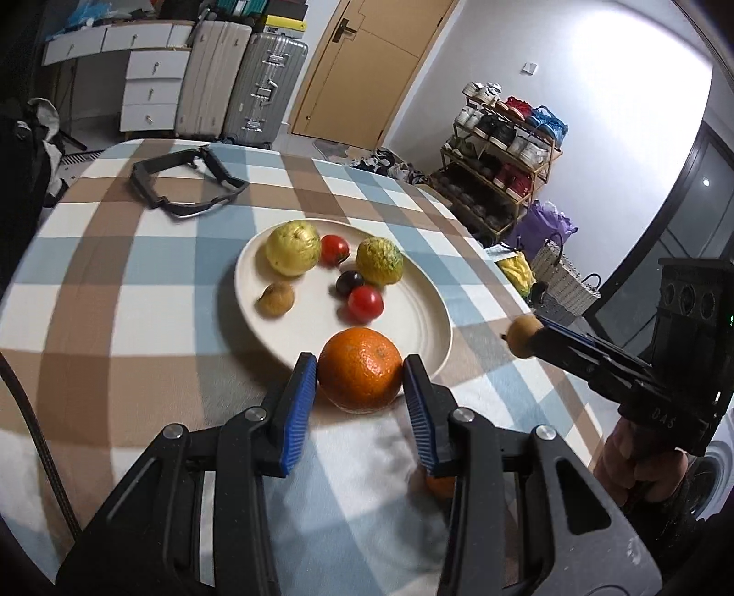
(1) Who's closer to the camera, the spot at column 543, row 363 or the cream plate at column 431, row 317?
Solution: The cream plate at column 431, row 317.
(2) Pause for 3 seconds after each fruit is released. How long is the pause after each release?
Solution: 3 seconds
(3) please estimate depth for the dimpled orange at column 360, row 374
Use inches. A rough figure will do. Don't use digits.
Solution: Five inches.
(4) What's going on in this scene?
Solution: A gripper is holding an orange at the near edge of a round plate of small fruits on a checked tablecloth. On the right, a hand holds another gripper with a small brownish round item at its tip. Behind the table are suitcases, a white desk with drawers, a door and a rack full of shoes.
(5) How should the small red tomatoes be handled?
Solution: Grip them gently, since too much squeezing could split their skin.
